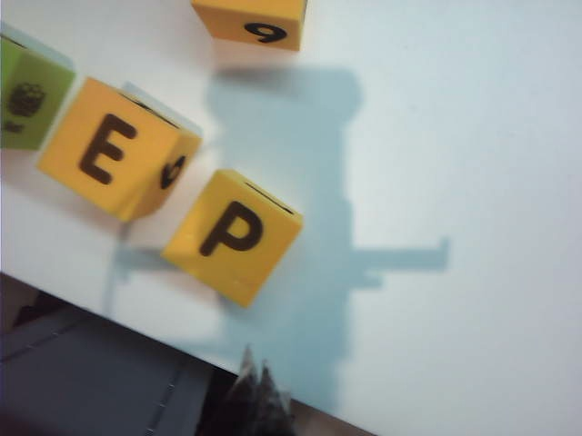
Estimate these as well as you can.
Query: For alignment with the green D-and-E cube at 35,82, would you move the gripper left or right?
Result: I'd say left.
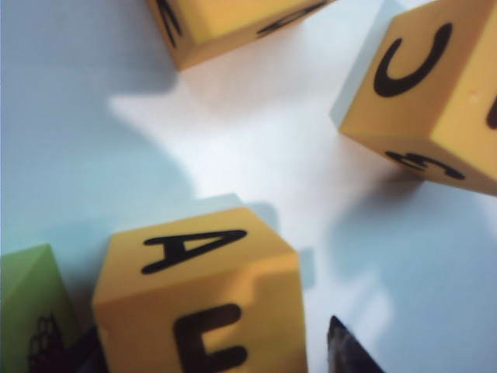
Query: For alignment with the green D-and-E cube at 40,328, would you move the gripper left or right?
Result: I'd say left.
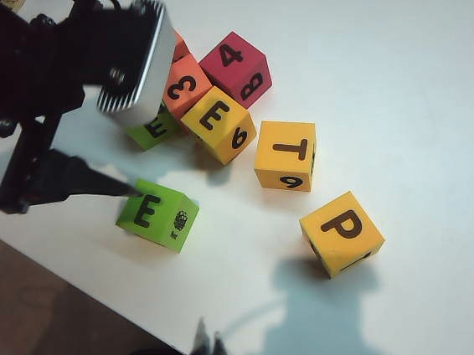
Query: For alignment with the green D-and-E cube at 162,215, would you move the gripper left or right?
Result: I'd say left.
